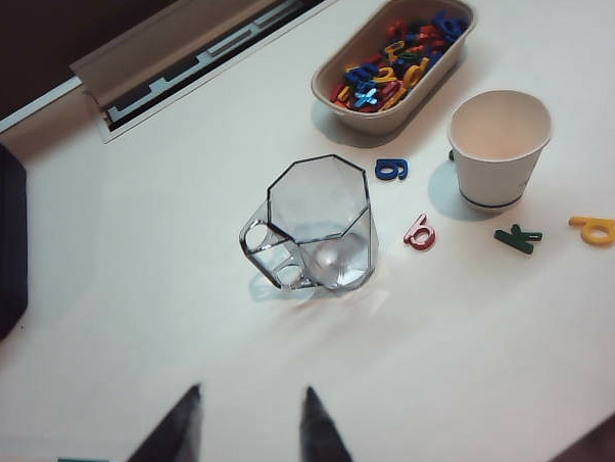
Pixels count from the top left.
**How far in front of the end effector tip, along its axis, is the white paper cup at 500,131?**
312 mm.

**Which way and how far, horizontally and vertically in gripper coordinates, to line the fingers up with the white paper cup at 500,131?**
175 mm to the right; 44 mm down.

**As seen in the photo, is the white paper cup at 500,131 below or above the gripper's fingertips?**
Above.

